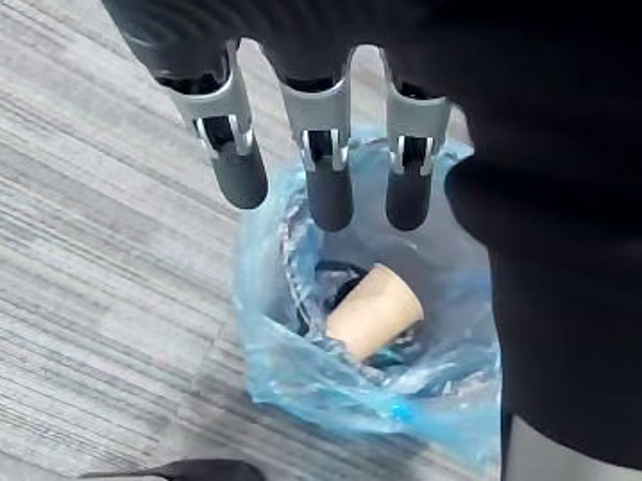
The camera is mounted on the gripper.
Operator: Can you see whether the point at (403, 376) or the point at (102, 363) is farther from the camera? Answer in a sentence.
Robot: That's the point at (102, 363).
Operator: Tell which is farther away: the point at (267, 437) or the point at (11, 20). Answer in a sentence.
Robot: That's the point at (11, 20).
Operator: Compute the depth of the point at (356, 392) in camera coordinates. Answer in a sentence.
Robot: The point at (356, 392) sits about 34.9 centimeters away.
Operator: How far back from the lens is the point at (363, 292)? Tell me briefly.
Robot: Roughly 59.4 centimeters from the viewpoint.
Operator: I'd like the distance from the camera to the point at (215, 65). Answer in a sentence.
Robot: It's 11.8 centimeters away.
